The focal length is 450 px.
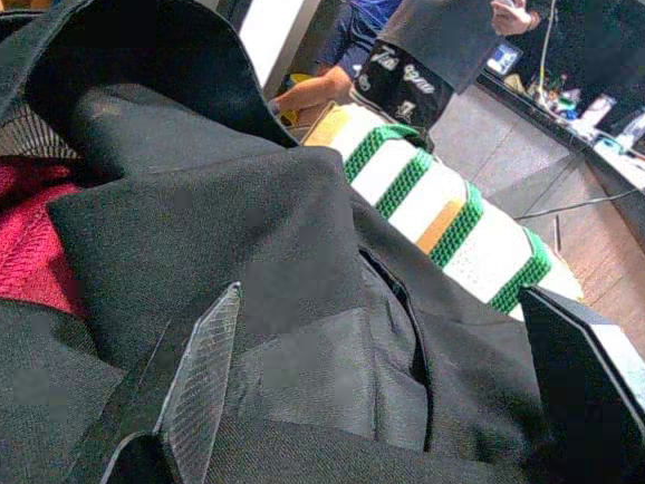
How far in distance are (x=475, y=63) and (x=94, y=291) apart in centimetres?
132.3

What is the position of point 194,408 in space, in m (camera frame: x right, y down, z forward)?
(-0.021, 0.028, 0.077)

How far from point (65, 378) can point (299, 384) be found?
56 mm

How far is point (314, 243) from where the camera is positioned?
14.0 cm

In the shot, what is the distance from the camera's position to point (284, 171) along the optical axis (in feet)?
0.433

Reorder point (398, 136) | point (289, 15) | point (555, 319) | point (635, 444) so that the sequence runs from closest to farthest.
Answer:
1. point (635, 444)
2. point (555, 319)
3. point (398, 136)
4. point (289, 15)

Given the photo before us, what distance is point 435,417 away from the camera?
4.72 inches

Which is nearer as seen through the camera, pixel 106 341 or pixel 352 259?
pixel 106 341

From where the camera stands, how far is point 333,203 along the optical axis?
0.502 feet

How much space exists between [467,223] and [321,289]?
0.245 metres

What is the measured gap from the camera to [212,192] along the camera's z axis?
0.120 meters

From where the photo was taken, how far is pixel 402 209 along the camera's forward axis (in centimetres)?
35.1

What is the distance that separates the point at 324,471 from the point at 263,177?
0.249 ft

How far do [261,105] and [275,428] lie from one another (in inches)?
5.73

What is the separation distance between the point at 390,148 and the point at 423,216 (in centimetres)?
5.9

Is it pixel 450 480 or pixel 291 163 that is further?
pixel 291 163

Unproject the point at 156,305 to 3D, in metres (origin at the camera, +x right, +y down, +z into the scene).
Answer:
(-0.041, 0.016, 0.113)

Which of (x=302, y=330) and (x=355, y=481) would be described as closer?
(x=355, y=481)

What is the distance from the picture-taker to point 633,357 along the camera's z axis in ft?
0.254

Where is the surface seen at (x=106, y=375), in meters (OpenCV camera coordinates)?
(-0.046, 0.028, 0.096)

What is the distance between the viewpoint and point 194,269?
117 millimetres

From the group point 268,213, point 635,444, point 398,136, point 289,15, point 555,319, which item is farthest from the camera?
point 289,15

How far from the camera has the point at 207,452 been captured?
0.078 m
